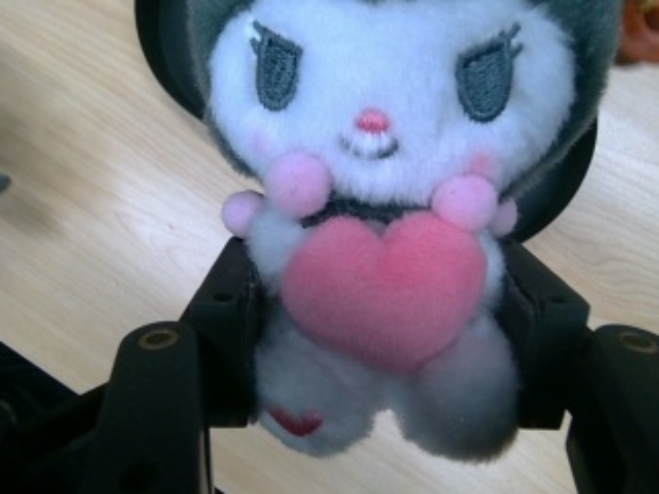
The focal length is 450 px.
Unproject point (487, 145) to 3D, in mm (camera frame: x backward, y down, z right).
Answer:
(-77, -18, 27)

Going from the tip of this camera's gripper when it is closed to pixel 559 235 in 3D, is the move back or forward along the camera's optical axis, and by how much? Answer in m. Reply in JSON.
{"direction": "forward", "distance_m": 0.173}

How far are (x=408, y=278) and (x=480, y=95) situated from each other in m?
0.032

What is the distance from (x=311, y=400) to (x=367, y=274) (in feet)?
0.082

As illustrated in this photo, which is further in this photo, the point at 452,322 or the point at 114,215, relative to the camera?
the point at 114,215

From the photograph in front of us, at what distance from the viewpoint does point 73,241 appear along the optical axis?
333mm

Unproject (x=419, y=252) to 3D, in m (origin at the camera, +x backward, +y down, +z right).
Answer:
(-0.073, 0.001, 0.015)

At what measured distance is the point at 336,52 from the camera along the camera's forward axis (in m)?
0.074

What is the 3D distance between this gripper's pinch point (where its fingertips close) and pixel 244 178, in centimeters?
21.4

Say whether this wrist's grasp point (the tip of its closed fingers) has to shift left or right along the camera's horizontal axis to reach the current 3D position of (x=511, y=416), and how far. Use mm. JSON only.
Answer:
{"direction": "right", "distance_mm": 21}

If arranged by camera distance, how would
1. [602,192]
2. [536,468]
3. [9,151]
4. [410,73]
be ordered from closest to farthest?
[410,73] < [602,192] < [536,468] < [9,151]

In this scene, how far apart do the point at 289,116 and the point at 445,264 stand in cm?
3.7

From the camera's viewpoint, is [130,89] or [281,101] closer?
[281,101]

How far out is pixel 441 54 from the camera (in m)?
0.072

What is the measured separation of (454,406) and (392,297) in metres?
0.021

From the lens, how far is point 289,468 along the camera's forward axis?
32.7 cm

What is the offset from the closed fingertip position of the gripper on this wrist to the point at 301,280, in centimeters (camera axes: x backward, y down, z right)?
(3.7, -0.1, -1.4)

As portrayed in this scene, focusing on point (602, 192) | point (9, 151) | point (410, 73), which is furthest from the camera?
point (9, 151)

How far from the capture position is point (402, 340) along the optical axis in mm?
72

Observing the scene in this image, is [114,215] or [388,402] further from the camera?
[114,215]

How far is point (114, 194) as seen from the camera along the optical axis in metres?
0.324

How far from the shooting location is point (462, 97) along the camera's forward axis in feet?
0.240

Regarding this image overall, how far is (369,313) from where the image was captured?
0.072 meters

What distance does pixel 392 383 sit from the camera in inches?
3.07

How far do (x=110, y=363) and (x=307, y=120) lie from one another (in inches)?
12.92

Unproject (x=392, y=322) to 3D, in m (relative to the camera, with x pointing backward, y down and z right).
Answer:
(-0.071, 0.012, 0.010)
